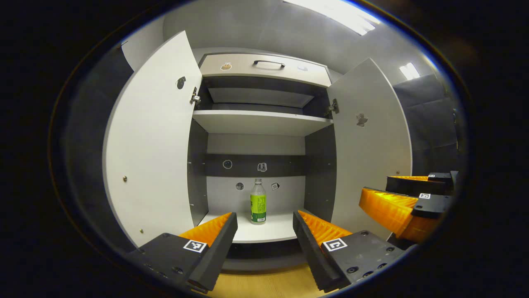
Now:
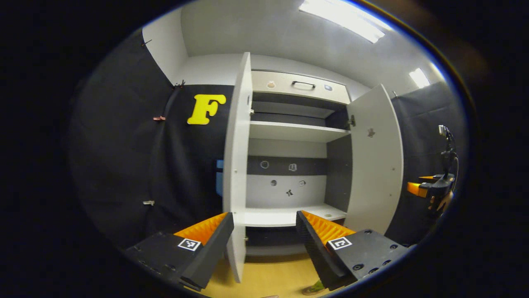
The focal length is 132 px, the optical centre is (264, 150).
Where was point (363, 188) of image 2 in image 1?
[352, 196]
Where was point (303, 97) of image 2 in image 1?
[269, 79]
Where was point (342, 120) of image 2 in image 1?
[322, 107]
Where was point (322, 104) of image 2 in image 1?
[294, 87]
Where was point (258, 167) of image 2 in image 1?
[220, 167]
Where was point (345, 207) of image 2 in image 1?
[328, 217]
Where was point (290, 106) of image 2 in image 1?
[254, 92]
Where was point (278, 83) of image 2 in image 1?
[236, 64]
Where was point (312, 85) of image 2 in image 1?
[280, 64]
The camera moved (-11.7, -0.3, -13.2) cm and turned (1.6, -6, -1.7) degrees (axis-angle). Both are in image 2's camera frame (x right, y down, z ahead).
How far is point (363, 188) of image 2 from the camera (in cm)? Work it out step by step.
Match in image 1: (352, 196)
Lens distortion: too large to triangulate
Depth by eye ≈ 40.5 cm
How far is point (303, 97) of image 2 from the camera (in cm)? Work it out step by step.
Match in image 1: (269, 79)
Lens distortion: too large to triangulate
Depth by eye ≈ 55.0 cm
